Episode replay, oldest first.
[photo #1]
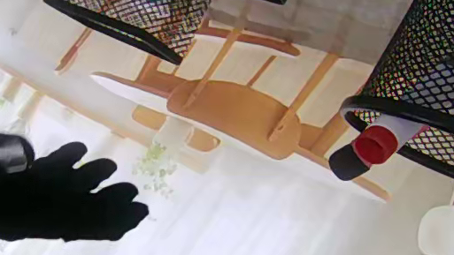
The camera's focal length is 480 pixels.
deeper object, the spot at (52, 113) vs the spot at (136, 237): The spot at (52, 113)
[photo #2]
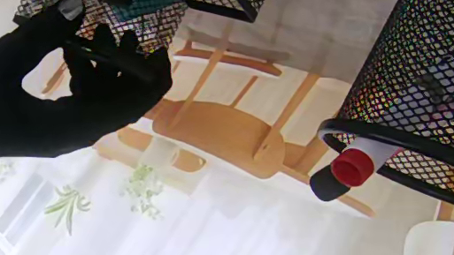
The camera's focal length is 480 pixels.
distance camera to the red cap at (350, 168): 20.0 centimeters
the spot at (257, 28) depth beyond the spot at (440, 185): 20.9 centimeters
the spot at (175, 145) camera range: 54.5 centimeters
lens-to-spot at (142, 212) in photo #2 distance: 51.2 centimeters
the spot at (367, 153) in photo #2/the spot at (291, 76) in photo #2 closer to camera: The spot at (367, 153) in photo #2
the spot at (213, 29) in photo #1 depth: 61.7 centimeters
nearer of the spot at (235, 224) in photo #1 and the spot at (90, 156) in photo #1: The spot at (235, 224) in photo #1
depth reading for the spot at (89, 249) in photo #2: 51.3 centimeters
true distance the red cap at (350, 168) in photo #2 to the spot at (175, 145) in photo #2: 36.0 centimeters
